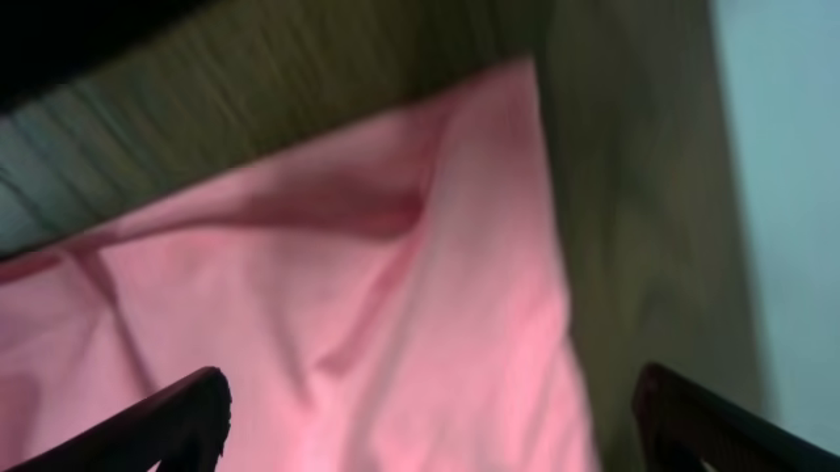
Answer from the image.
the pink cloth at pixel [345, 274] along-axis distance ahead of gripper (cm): 7.7
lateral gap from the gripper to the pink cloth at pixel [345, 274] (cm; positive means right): -3.1
